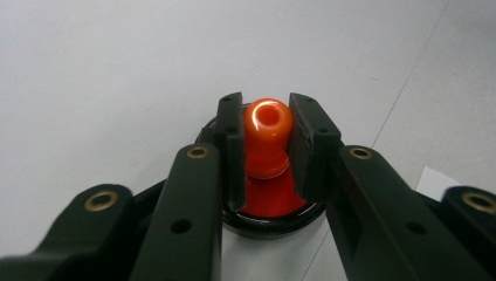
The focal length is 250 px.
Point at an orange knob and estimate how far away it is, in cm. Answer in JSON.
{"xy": [267, 114], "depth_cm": 9.3}
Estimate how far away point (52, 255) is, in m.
0.04
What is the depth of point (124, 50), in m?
0.17
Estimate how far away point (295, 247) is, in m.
0.11
